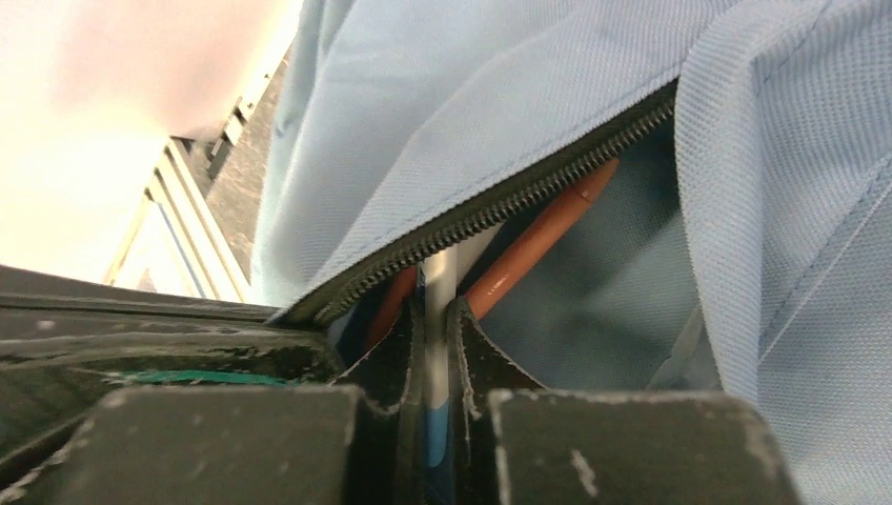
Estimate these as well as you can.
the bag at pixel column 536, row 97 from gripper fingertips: 7 centimetres.
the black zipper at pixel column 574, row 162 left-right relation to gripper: Right.
